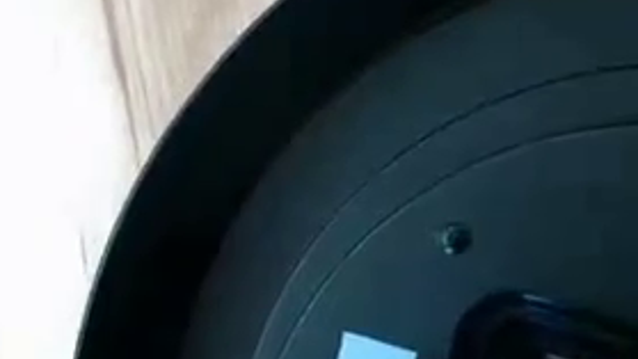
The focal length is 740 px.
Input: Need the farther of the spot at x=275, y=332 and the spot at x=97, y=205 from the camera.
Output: the spot at x=97, y=205
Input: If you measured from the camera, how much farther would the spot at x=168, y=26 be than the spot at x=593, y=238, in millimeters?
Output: ~79 millimetres
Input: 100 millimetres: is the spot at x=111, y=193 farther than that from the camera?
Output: yes
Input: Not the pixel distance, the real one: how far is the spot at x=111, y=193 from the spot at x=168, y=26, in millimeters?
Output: ~41 millimetres
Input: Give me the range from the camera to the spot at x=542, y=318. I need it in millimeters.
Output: ~101 millimetres
